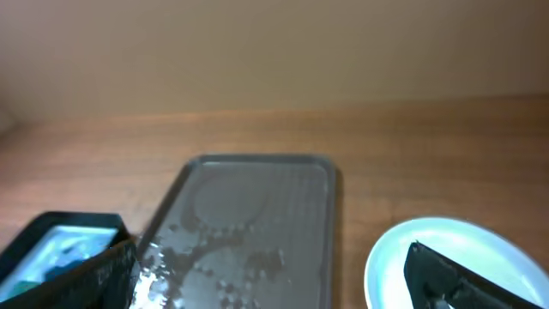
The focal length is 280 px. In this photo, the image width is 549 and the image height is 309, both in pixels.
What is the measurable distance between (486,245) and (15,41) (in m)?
1.020

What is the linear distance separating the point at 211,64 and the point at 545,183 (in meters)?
0.638

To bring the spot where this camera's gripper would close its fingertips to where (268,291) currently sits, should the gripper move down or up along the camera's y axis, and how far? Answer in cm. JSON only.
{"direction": "down", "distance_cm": 14.1}

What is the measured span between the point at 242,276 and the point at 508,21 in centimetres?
61.5

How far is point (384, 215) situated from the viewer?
0.411m

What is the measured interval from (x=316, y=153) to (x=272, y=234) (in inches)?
7.58

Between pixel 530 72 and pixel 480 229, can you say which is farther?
pixel 530 72

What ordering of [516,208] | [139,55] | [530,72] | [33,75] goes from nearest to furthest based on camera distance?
1. [516,208]
2. [530,72]
3. [139,55]
4. [33,75]

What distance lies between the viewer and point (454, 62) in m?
0.547

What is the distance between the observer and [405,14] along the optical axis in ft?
1.650

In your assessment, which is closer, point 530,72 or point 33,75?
point 530,72

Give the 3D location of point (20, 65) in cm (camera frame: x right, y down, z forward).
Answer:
(-65.7, -23.0, 72.0)

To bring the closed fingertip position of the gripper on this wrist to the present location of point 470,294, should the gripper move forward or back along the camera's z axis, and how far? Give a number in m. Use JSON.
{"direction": "back", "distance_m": 0.030}

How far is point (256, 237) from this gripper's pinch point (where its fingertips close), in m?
0.335

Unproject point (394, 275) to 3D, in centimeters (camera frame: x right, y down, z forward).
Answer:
(14.9, 14.9, 33.7)

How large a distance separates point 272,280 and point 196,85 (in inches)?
19.50

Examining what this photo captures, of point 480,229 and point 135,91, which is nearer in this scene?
point 480,229

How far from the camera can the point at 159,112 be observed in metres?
0.755

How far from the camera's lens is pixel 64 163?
65.5 centimetres

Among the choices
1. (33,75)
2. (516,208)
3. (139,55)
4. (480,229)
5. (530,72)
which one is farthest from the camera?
(33,75)

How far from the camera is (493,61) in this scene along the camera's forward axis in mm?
533

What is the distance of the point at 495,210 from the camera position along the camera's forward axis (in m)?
0.386

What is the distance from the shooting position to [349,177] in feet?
1.567

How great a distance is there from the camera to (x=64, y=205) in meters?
0.544

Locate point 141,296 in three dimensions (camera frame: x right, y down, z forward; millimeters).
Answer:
(-178, 195, 376)

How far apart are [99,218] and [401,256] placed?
1.525 ft

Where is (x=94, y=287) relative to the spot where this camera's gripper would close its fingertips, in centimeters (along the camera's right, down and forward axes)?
(-4.6, 0.0, -2.3)
